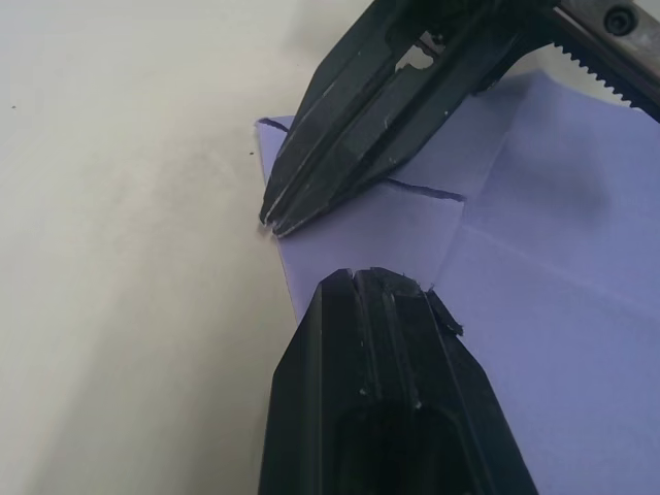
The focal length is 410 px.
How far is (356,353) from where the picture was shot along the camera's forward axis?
6.2 cm

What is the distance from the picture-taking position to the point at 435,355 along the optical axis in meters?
0.063

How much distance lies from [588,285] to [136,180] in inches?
4.88

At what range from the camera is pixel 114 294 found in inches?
3.82

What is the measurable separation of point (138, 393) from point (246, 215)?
50 millimetres

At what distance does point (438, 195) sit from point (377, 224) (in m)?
0.019

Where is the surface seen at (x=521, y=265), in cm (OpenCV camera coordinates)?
(5.0, 0.5, 10.5)

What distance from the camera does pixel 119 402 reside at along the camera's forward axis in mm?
86

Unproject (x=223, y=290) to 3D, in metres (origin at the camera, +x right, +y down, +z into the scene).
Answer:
(-0.026, 0.011, 0.099)

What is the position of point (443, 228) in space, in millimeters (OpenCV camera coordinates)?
(29, -5, 105)

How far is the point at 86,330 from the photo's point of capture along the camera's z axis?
0.093 m

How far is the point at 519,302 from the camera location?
0.101 m

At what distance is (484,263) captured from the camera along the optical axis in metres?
0.105

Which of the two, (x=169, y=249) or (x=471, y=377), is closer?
(x=471, y=377)

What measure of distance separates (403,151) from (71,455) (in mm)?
96

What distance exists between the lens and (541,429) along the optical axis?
8.5cm

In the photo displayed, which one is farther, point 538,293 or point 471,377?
point 538,293

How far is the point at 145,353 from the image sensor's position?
0.091 meters

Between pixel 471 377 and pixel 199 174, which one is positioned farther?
pixel 199 174

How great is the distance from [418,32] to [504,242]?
0.191ft
